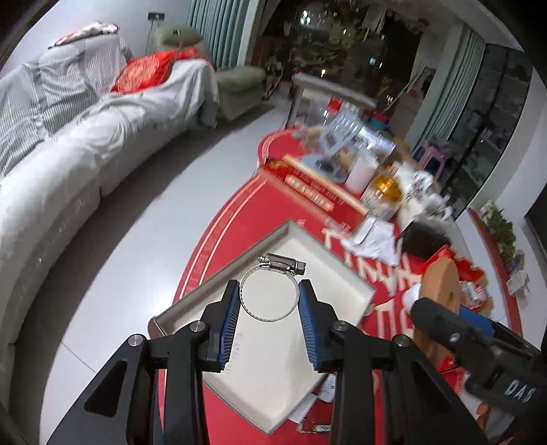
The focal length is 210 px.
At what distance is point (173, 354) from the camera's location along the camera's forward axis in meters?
0.061

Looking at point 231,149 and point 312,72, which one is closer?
point 231,149

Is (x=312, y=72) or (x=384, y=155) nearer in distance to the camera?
(x=384, y=155)

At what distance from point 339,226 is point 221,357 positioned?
0.400 m

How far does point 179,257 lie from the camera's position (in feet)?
2.636

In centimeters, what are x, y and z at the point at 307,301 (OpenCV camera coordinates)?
(1.9, 3.3, 9.8)

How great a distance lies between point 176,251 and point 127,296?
0.282m

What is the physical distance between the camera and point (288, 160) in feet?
1.804

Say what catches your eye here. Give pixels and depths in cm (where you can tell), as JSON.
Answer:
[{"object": "tray", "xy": [345, 269], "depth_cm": 34.8}, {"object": "hose clamp", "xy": [268, 298]}]

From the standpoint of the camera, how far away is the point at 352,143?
60.0 centimetres

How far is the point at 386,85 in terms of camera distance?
8.552 feet

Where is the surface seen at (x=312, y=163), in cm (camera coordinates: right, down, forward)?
(13.4, -21.3, 60.5)

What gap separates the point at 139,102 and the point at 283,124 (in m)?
1.538

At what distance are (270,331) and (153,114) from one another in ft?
3.330

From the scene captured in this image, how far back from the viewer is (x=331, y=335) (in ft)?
0.244

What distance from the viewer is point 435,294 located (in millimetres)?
94

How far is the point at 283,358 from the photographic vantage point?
0.843 ft

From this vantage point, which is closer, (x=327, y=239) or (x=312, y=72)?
(x=327, y=239)
